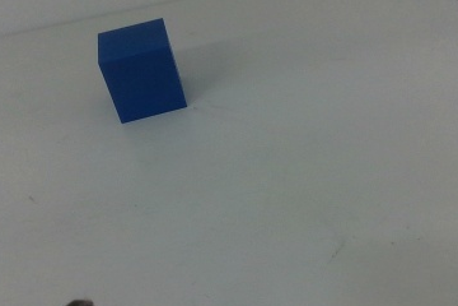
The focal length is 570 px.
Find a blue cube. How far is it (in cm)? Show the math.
Position in the image: (135, 54)
Opposite edges: (127, 27), (151, 114)
Size in the image = sqrt((151 - 127)^2 + (114 - 27)^2) = 90 px
Actual size: about 6.9 cm
Depth = focal length * actual size / size in the image = 570 * 6.9 / 90 = 43.7 cm
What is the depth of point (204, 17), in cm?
56.3
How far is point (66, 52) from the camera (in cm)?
55.5
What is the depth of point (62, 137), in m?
0.434
